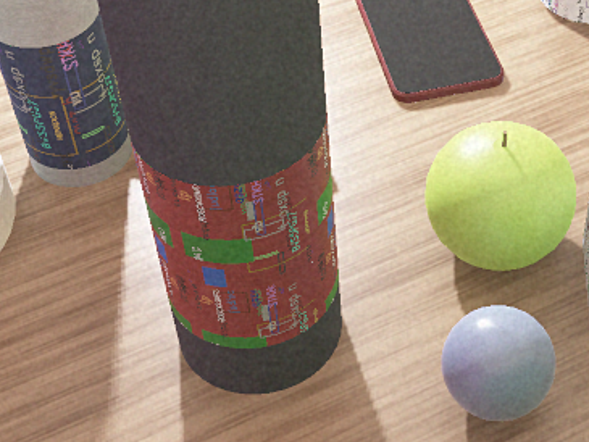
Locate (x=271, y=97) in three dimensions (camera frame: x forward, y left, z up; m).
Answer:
(0.479, 0.009, 0.049)

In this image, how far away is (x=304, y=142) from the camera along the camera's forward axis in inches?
20.10

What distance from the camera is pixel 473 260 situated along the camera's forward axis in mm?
637

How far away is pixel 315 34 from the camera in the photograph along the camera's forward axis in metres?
0.486

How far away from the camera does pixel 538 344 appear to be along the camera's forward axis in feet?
1.861

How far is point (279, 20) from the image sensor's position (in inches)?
17.94

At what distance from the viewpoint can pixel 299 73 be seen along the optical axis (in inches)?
19.00

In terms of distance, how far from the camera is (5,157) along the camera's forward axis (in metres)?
0.753

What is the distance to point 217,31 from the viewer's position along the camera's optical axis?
44.8 centimetres

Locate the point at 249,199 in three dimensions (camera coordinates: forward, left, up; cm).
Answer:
(51.4, 1.9, 0.9)

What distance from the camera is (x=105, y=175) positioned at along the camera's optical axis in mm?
732
